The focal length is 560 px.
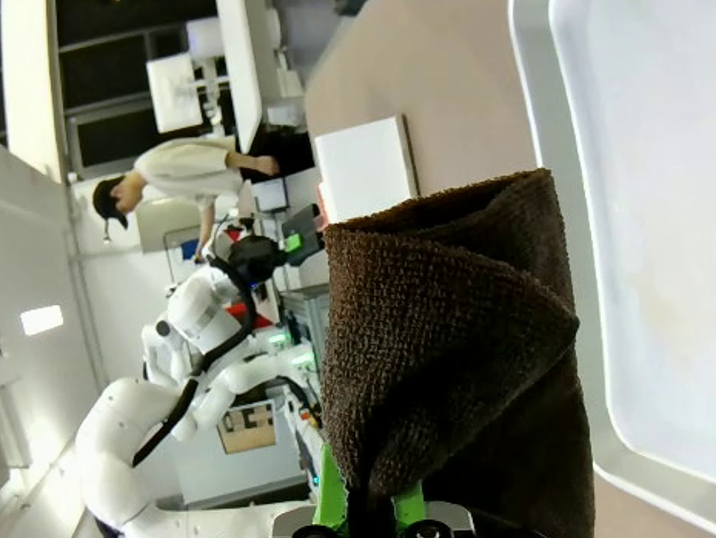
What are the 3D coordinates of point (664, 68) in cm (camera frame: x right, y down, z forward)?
(17.2, -11.5, 27.1)

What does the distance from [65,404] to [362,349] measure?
14.604ft

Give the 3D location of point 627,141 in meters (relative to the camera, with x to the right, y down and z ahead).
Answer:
(0.166, -0.081, 0.316)

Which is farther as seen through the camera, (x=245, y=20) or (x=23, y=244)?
(x=23, y=244)

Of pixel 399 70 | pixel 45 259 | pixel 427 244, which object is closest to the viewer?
pixel 427 244

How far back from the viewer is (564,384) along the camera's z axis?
0.467ft

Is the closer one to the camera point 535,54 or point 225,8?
point 535,54

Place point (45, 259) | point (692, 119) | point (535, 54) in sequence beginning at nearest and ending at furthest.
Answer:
point (692, 119) < point (535, 54) < point (45, 259)

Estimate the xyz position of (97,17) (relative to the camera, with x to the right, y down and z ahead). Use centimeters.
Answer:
(-257.8, -255.8, 484.7)

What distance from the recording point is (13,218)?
369.0 centimetres

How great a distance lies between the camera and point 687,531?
0.996 feet

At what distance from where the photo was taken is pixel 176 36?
16.691 feet

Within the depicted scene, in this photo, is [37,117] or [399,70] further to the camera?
[37,117]

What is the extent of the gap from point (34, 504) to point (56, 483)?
44.8cm

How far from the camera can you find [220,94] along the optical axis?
4.744 m

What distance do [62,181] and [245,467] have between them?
3.409 m

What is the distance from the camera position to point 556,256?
140 millimetres

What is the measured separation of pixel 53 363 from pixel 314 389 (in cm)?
261.1

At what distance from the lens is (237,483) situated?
5.482m

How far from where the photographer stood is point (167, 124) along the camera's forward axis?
4.730m

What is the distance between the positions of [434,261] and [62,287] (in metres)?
5.124

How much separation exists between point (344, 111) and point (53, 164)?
4709mm

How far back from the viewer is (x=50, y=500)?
3.012 metres
